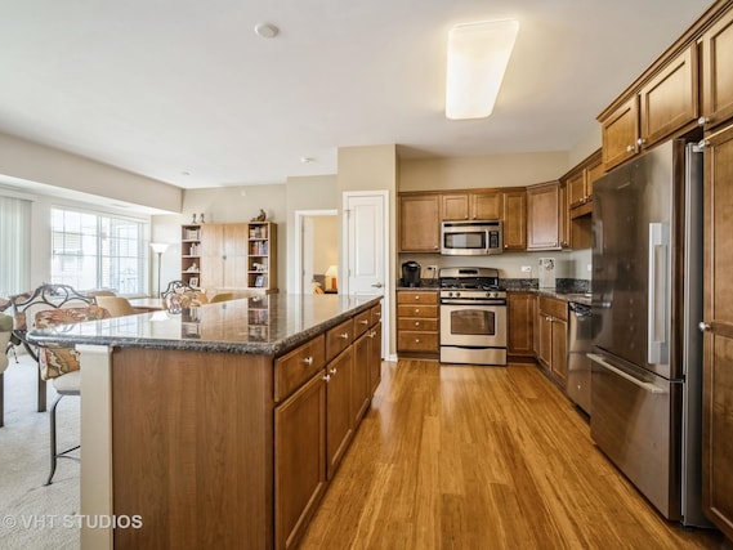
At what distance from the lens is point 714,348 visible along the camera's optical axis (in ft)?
4.59

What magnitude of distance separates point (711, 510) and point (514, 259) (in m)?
3.59

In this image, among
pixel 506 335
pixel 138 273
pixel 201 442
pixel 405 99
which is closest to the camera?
pixel 201 442

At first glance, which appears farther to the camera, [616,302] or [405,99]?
[405,99]

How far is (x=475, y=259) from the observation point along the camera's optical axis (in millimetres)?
4859

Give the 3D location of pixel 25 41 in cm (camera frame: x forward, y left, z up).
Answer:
(243, 234, 160)

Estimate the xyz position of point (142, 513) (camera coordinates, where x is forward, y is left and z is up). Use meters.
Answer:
(1.23, 0.78, -0.83)

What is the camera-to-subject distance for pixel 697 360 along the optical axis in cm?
149

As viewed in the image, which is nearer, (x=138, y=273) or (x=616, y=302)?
(x=616, y=302)

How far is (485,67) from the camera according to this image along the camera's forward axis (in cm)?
243

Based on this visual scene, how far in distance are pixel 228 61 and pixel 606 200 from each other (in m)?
2.78

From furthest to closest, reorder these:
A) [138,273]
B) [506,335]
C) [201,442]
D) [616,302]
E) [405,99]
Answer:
[138,273] → [506,335] → [405,99] → [616,302] → [201,442]

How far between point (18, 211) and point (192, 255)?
244 centimetres

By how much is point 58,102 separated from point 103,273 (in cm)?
388

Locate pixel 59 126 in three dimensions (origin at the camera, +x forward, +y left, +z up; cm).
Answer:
(393, 341, 164)

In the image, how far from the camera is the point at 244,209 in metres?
6.73

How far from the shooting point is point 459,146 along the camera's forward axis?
4408 mm

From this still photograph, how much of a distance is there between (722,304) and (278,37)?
280cm

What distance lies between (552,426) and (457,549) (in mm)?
1473

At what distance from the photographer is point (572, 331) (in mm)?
2806

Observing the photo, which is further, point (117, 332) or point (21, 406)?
point (21, 406)

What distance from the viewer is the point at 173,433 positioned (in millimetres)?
1200

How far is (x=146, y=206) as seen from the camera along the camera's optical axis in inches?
243
